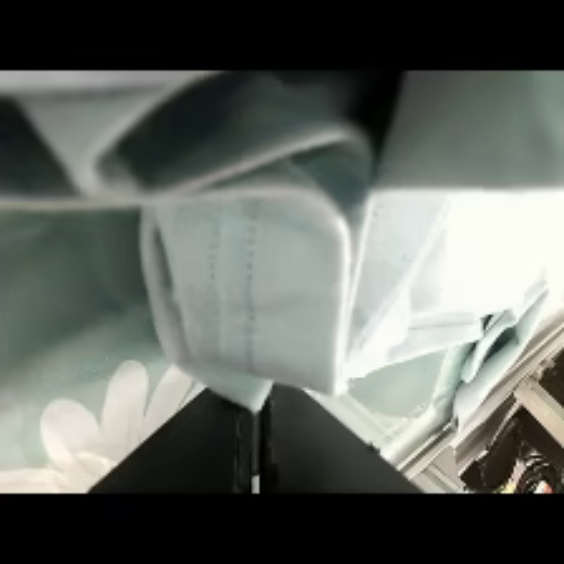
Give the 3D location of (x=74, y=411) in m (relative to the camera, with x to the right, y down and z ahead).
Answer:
(-0.046, 0.029, 0.147)

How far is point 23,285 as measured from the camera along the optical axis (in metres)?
0.114

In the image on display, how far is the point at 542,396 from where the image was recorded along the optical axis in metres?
0.583

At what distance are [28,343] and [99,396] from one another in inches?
1.25

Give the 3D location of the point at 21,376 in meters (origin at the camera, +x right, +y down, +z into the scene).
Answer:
(-0.051, 0.018, 0.128)

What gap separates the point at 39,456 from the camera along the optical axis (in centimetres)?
14.7

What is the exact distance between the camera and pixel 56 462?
0.154 metres

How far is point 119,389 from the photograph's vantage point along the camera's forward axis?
15.4 cm

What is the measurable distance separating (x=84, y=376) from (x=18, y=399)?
0.052 ft

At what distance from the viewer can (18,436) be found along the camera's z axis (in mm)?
139

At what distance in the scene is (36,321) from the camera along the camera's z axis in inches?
4.77

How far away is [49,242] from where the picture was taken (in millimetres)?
112

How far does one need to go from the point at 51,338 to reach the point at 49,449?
37 millimetres

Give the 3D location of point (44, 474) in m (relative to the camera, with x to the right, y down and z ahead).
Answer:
(-0.055, 0.046, 0.153)

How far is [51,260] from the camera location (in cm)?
11.5
